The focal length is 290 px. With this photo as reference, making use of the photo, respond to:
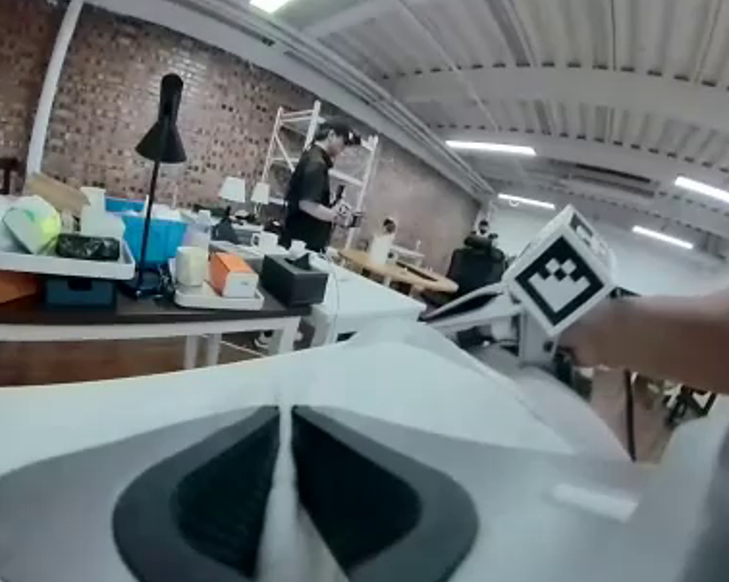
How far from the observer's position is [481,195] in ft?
21.116

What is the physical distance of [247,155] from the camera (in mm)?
2594

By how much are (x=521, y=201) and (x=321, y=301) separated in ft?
21.243

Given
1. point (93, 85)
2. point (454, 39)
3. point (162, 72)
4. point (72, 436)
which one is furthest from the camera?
point (454, 39)

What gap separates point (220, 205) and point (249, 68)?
4.754 feet

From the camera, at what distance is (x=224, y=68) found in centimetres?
206.8

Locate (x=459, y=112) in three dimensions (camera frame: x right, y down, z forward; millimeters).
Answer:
(1528, -2547, 3967)

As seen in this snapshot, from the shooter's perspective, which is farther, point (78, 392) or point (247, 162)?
point (247, 162)

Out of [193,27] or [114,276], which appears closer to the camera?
[114,276]

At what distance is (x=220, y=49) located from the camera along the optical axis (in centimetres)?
195.6

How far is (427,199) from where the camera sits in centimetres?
548.1

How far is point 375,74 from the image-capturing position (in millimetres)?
3297

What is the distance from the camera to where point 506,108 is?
11.425ft

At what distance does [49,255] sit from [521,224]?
284.03 inches

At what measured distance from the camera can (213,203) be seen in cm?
249.0

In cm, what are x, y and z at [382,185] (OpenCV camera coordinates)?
(32.1, -157.8, 435.8)

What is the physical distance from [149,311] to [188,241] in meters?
0.445

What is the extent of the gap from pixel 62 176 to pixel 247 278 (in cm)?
227.0

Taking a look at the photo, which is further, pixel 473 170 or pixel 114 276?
pixel 473 170

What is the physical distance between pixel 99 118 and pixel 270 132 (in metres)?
1.701

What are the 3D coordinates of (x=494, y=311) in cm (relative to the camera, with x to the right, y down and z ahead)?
(11.6, 1.9, 26.5)

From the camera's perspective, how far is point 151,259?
70.9 cm

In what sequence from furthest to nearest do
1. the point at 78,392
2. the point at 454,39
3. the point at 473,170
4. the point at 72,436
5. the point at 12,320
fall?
the point at 473,170 > the point at 454,39 > the point at 12,320 > the point at 78,392 > the point at 72,436
